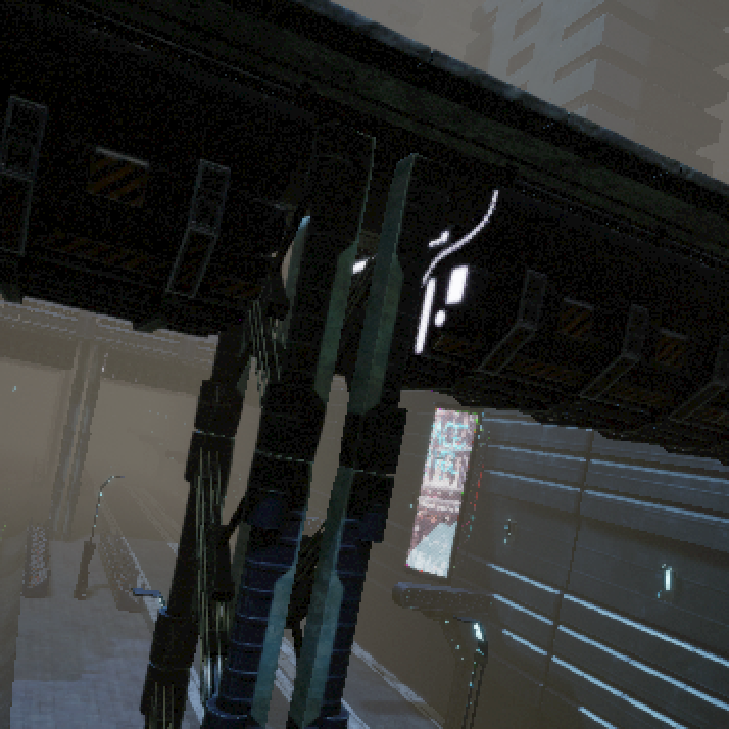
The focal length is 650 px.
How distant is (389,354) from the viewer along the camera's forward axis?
626 centimetres

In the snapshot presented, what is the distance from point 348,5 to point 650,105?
38.1 metres

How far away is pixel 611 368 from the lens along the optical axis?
705 cm

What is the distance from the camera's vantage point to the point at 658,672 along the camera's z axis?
54.7 ft

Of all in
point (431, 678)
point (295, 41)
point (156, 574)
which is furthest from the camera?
point (156, 574)

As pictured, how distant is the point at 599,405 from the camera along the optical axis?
7.88 m

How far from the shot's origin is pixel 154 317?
19.2 feet

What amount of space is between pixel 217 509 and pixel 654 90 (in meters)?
50.9

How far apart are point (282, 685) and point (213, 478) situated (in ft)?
59.5

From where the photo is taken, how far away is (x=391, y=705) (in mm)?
22954

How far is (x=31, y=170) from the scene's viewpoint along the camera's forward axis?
14.5 ft

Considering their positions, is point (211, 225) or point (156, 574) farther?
point (156, 574)

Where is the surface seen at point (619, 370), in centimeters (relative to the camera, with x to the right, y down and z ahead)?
(258, 11, 710)

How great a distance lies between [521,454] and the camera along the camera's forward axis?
2281 cm

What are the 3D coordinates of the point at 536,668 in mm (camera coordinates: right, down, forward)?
(5190, 9422, 19910)

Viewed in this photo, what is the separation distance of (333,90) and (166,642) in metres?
6.44

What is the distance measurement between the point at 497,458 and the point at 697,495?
7.67 metres

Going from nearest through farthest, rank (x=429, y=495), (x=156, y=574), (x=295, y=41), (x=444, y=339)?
(x=295, y=41)
(x=444, y=339)
(x=429, y=495)
(x=156, y=574)

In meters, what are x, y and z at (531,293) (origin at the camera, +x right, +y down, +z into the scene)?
(1.52, -0.62, 6.40)

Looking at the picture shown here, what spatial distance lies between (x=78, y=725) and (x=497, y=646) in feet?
43.6

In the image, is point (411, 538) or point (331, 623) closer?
point (331, 623)

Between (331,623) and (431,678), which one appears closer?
(331,623)

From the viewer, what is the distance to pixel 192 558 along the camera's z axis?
7.21 meters
